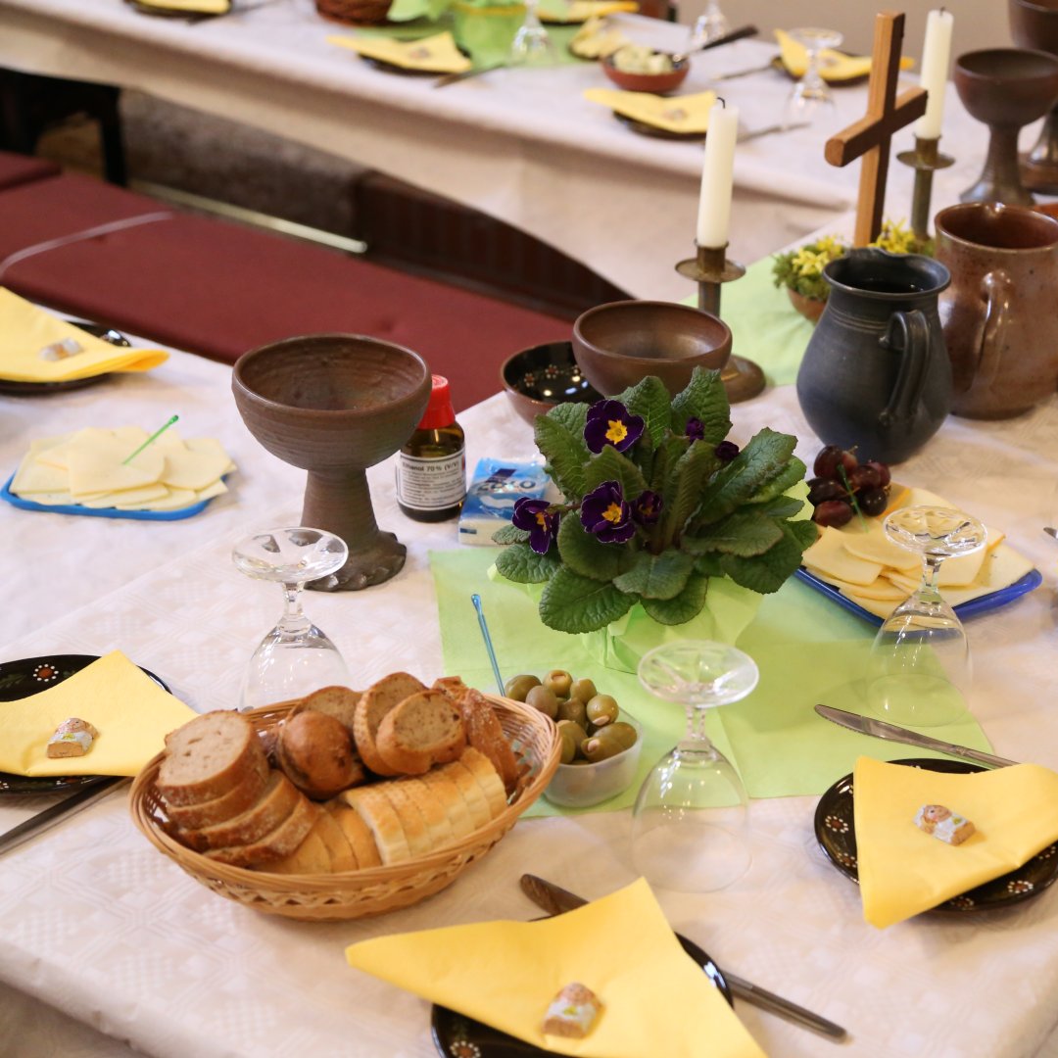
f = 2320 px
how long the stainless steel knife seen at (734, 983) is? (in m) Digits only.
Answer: 0.21
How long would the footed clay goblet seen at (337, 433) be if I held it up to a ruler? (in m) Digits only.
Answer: 0.19
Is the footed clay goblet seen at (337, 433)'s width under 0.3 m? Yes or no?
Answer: yes
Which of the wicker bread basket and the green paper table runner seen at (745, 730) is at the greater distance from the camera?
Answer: green paper table runner
